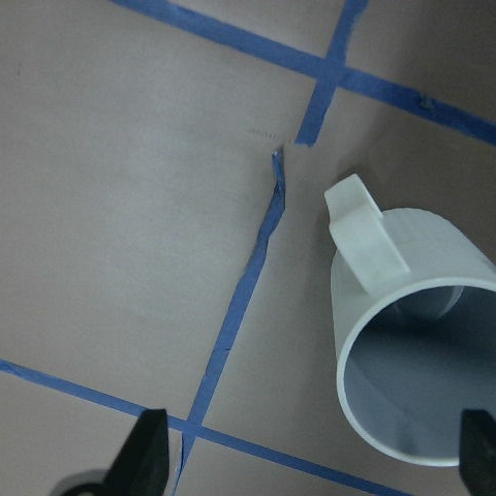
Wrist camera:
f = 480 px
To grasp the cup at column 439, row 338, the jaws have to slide right.
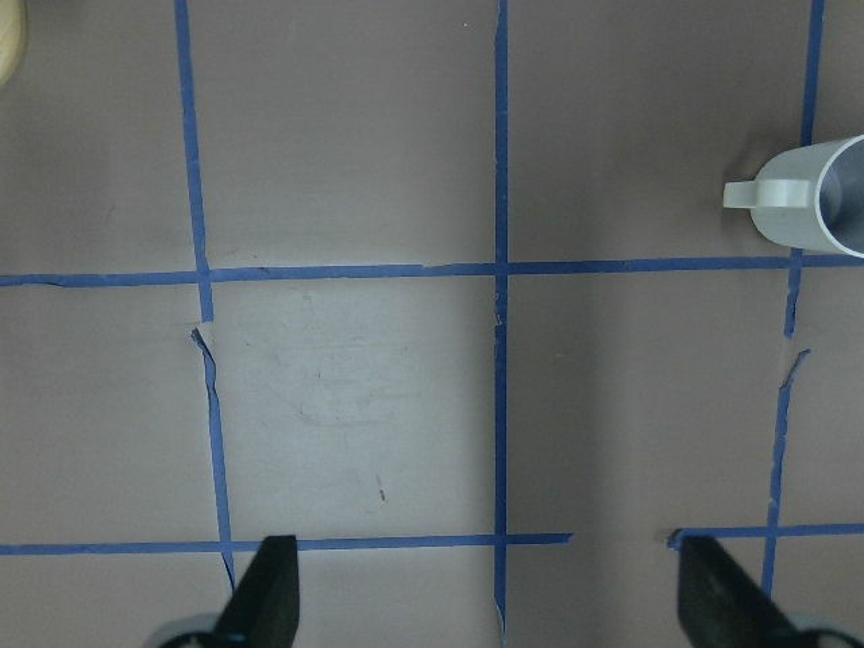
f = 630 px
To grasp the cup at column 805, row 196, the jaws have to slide right.
